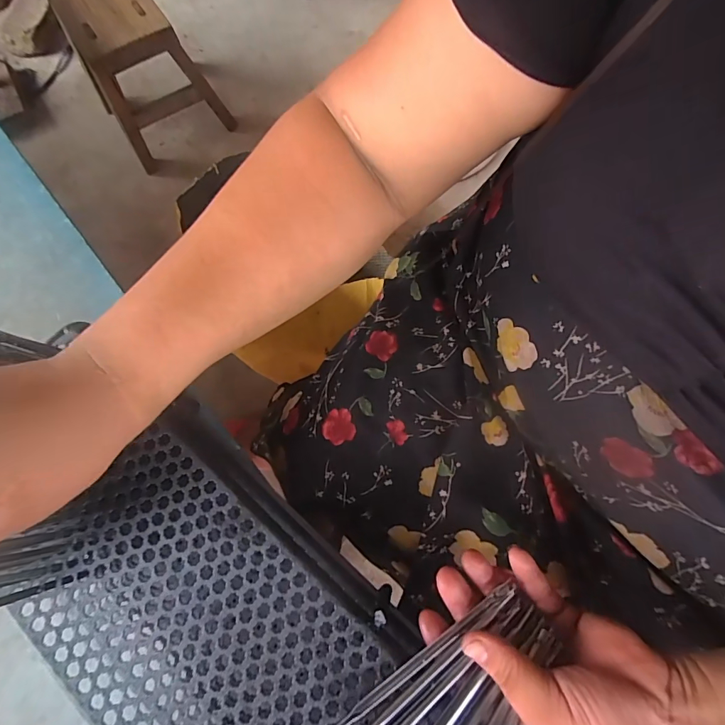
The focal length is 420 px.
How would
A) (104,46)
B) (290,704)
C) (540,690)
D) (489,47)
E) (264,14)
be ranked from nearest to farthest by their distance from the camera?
(489,47) → (540,690) → (290,704) → (104,46) → (264,14)

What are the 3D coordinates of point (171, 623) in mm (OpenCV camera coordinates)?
(-114, 157, 274)

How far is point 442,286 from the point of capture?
0.367m

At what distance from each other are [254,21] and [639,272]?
134.0cm

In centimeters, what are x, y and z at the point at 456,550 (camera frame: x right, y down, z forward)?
(7.7, 14.9, 33.7)

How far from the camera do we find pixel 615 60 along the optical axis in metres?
0.150

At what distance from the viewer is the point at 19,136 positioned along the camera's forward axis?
40.70 inches

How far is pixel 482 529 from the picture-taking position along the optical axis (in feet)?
1.054

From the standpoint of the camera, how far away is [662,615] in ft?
0.937

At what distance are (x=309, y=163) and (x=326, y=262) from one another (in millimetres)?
59

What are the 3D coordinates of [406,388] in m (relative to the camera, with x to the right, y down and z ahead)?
(0.039, 0.020, 0.349)

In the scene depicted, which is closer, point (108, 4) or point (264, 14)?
point (108, 4)

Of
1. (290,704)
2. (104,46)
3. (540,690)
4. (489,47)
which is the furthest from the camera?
(104,46)

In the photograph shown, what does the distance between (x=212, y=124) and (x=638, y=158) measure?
1.099 m

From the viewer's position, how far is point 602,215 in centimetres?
18.3

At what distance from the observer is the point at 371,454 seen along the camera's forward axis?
13.86 inches

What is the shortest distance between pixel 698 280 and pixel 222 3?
1.439m

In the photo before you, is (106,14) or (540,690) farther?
(106,14)

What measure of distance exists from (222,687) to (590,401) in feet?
0.924

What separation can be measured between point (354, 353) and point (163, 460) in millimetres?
170

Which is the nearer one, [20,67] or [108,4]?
[108,4]

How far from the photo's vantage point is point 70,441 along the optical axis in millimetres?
205

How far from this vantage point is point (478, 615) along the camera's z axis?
0.859ft
